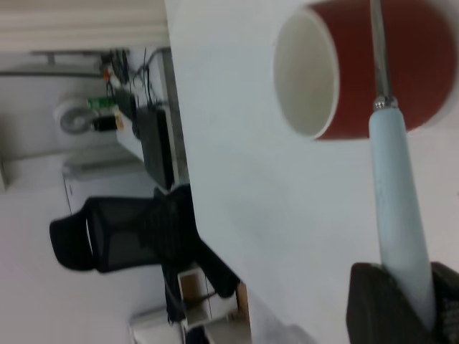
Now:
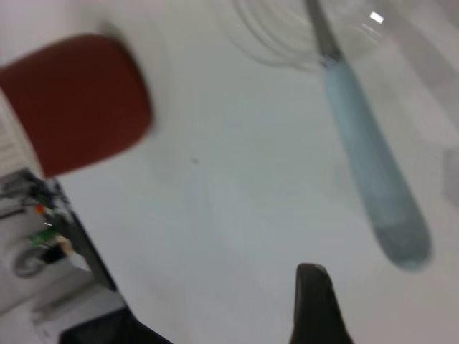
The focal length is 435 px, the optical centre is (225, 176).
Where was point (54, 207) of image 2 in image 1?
[127, 83]
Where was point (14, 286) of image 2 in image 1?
[56, 136]
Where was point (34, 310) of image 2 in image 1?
[65, 164]
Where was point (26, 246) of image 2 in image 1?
[79, 105]
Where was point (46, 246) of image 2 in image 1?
[98, 113]
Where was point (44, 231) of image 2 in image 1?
[103, 99]
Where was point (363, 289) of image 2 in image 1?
out of view
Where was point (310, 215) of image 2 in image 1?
out of view
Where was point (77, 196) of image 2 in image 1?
[198, 102]
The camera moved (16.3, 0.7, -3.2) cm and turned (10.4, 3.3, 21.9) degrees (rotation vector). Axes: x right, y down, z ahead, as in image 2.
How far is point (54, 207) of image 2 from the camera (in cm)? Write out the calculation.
Same point in image 1: (127, 83)
Lens distortion: small
With the camera's turn undone = (127, 83) rotated by (-10.4, -3.3, -21.9) degrees = (89, 208)
Shift in x = 89 - 54 = 35 px
Pixels from centre = 89 - 225 = -136 px
Depth = (focal length * move right - pixels from centre * move ahead) / shift = (435 * 16.3 - (-136) * (-3.2)) / 35 = (7090.5 - 435.2) / 35 = 6655.3 / 35 = 190.2 cm
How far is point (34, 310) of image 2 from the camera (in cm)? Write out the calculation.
Same point in image 1: (65, 164)
Lens distortion: small
With the camera's turn undone = (65, 164) rotated by (-10.4, -3.3, -21.9) degrees = (55, 311)
Shift in x = 55 - 34 = 21 px
Pixels from centre = 55 - 225 = -170 px
Depth = (focal length * move right - pixels from centre * move ahead) / shift = (435 * 16.3 - (-170) * (-3.2)) / 21 = (7090.5 - 544) / 21 = 6546.5 / 21 = 311.7 cm
